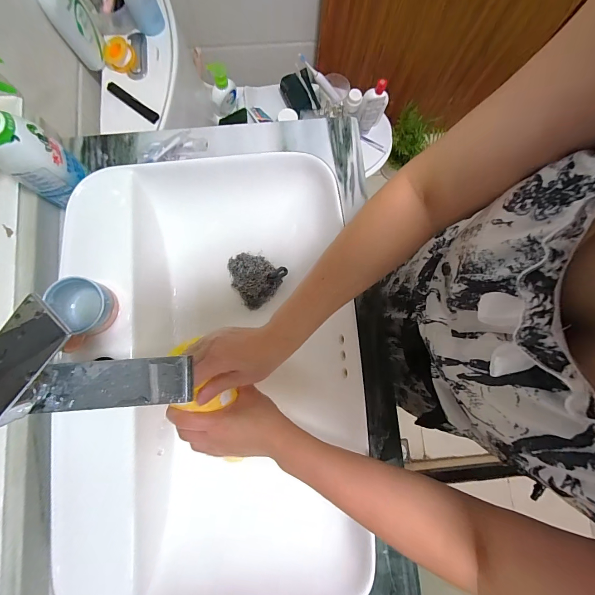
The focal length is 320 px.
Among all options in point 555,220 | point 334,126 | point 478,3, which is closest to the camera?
point 555,220

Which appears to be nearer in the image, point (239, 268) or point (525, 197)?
point (525, 197)

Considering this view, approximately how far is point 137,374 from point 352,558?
36.5cm

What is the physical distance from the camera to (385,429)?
1.587 ft

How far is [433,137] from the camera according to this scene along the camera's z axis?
1.346 m

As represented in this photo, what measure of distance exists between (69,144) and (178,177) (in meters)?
0.252

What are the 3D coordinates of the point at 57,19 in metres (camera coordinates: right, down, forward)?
(-0.443, -0.513, 0.598)

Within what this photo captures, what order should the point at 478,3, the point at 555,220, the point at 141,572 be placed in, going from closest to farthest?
the point at 555,220, the point at 141,572, the point at 478,3

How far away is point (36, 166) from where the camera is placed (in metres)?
0.425

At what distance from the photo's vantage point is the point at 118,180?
47.1 cm

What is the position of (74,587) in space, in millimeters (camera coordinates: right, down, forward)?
(-256, 333, 372)

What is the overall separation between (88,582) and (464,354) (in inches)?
19.33

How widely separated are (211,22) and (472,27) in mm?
884

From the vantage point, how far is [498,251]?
0.225 metres

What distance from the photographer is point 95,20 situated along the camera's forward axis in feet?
2.288

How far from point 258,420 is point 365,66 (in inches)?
52.86

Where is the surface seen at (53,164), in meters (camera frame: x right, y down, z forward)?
(-0.332, -0.181, 0.441)

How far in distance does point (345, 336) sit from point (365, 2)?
43.02 inches

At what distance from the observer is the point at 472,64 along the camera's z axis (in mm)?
1172

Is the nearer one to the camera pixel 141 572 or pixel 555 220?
pixel 555 220

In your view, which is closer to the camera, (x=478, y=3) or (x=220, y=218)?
(x=220, y=218)

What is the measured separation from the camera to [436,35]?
1125mm

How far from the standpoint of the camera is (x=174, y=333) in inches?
19.92
